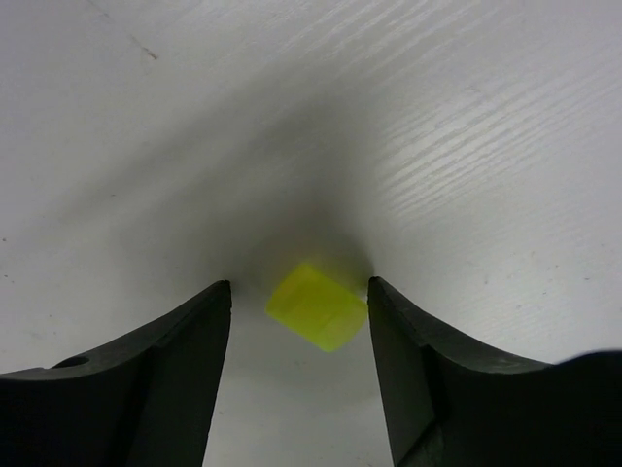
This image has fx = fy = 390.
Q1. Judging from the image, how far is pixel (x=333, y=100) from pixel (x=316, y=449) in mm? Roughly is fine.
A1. About 187 millimeters.

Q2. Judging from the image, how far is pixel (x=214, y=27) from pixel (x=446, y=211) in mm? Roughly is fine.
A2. About 98 millimeters.

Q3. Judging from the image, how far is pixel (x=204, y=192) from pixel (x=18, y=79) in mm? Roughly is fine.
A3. About 63 millimeters.

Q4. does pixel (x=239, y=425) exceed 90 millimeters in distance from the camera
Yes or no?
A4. Yes.

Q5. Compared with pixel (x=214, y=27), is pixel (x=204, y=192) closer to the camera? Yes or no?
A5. No.

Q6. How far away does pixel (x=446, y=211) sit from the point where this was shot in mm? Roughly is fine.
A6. About 142 millimeters.

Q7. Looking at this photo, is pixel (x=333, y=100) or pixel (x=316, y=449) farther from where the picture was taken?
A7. Pixel (x=316, y=449).

